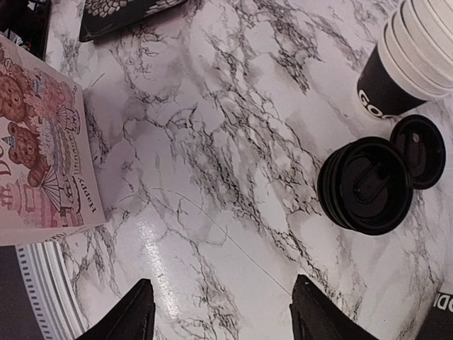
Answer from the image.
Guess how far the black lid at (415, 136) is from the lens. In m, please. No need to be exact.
0.24

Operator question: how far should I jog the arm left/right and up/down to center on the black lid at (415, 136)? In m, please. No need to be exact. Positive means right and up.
(0.25, 0.02)

